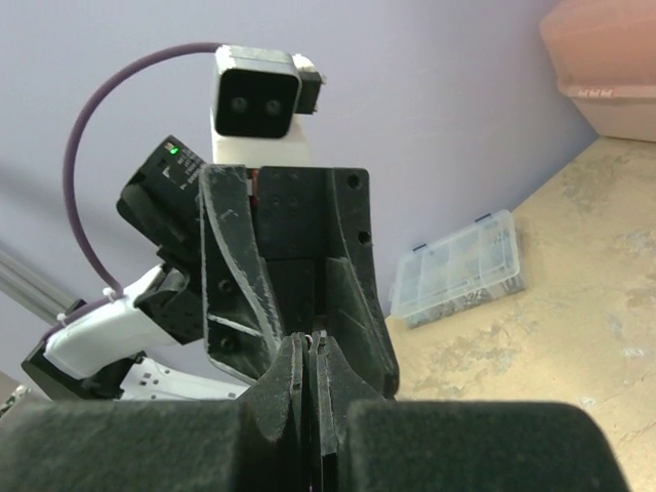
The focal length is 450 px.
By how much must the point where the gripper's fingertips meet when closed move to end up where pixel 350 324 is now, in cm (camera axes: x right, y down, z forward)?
(1.5, 0.8, 5.6)

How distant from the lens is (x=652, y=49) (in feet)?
1.62

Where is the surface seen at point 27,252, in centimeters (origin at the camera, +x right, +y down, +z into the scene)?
(-46.9, 1.0, 67.8)

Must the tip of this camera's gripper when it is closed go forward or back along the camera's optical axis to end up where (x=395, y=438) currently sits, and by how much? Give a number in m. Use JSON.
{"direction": "back", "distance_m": 0.116}

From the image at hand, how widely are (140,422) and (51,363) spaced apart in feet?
1.72

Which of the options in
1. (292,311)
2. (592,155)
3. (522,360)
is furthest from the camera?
(592,155)

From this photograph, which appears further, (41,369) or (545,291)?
(545,291)

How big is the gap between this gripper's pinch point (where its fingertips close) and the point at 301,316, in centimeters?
8.0

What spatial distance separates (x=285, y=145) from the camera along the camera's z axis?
25.0 cm

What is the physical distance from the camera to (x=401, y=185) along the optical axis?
72.6cm

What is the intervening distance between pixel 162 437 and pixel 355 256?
18.9cm

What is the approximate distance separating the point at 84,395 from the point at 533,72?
2.441 feet

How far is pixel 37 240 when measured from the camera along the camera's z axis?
672mm

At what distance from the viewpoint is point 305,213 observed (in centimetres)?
23.5

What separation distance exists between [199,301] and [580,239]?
0.51 m

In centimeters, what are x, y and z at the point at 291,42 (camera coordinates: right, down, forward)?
(-5.1, -28.4, 62.2)

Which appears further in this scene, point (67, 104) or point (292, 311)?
point (67, 104)

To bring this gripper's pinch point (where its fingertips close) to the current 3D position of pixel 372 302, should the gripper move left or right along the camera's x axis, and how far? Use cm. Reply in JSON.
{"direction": "right", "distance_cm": 2.5}

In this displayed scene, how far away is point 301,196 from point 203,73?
18.25 inches

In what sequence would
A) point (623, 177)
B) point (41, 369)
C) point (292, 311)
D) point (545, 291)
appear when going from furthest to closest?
point (623, 177)
point (545, 291)
point (41, 369)
point (292, 311)

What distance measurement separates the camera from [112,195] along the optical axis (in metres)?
0.66

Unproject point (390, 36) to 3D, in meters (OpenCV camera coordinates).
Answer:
(0.088, -0.298, 0.637)

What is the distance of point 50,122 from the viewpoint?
2.000 feet

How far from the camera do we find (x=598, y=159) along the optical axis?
0.68m

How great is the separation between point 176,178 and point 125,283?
49.5 cm

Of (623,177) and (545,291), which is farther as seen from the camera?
(623,177)

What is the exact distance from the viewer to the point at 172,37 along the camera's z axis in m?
0.59
